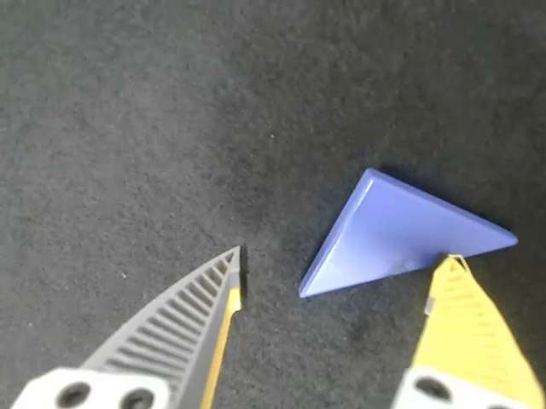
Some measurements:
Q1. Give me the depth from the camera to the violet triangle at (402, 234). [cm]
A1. Roughly 12.1cm.

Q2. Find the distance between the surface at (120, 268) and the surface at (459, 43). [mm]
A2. About 135mm.

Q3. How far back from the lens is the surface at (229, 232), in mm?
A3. It's 135mm away.

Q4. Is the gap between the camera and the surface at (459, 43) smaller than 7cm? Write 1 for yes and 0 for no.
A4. 0

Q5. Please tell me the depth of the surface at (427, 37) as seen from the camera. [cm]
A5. I'd say 10.7cm.

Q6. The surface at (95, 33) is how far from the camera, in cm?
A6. I'd estimate 12.4cm.

